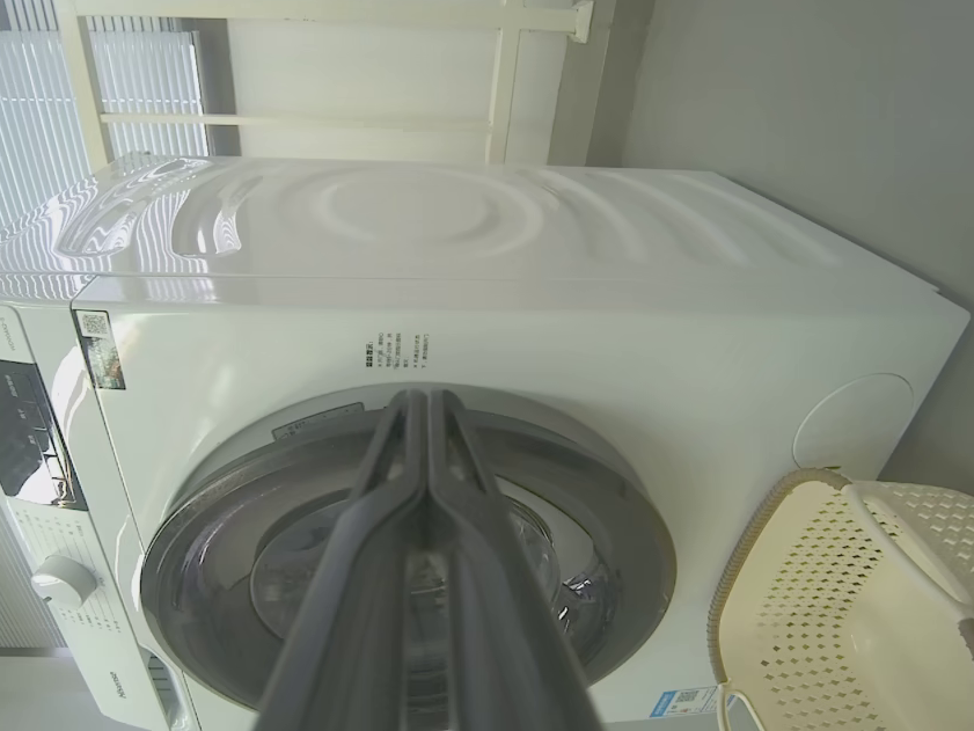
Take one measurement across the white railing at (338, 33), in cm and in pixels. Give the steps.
True size ≈ 100.4 cm
Endpoints: (60, 33), (587, 33)
Size in pixels = 587 − 60 = 527 px
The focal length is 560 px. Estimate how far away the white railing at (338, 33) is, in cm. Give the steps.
Depth = focal length × true size ÷ size in pixels = 560 × 100.4 ÷ 527 = 106.7 cm
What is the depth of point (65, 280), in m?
0.418
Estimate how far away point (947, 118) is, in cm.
45.9
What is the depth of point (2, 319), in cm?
39.7
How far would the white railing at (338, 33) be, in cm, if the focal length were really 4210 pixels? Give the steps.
Depth = focal length × true size ÷ size in pixels = 4210 × 100.4 ÷ 527 = 802.1 cm
